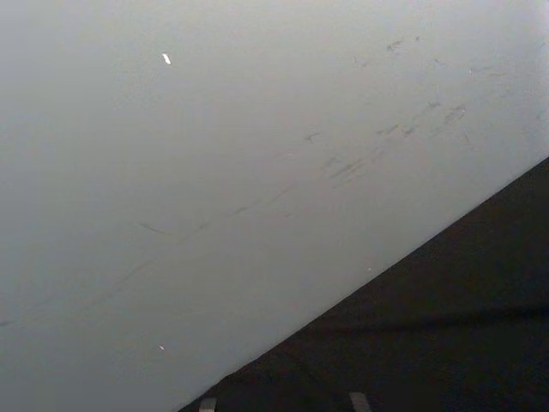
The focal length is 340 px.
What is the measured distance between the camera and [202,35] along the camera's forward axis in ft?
1.113

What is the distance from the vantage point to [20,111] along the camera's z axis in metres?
0.297

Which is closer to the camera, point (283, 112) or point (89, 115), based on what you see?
point (89, 115)

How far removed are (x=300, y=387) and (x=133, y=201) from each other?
0.232 metres

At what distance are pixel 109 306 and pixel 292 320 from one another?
0.650 feet

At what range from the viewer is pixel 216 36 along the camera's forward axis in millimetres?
343

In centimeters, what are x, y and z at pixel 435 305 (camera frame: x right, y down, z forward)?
(12.9, 8.4, 27.2)

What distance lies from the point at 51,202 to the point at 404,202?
1.329ft

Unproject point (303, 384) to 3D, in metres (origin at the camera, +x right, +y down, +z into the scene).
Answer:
(0.022, 0.150, 0.273)

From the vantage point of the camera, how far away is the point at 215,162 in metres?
0.361

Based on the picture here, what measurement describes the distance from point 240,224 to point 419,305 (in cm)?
19.7

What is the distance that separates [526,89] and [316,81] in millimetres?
347

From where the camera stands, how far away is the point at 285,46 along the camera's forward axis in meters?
0.369

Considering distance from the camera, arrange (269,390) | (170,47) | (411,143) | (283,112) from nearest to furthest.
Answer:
(269,390) → (170,47) → (283,112) → (411,143)

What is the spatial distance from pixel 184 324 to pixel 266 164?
20.1 cm

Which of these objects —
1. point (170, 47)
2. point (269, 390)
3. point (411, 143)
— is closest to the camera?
point (269, 390)

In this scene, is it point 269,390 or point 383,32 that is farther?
point 383,32

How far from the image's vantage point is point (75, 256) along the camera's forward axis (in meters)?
0.328

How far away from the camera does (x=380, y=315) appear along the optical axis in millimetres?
295

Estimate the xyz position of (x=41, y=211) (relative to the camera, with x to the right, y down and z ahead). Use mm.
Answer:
(-219, 10, 313)

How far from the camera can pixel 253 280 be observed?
0.394 meters

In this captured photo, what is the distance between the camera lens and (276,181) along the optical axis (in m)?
0.387

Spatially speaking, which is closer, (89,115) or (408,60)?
(89,115)
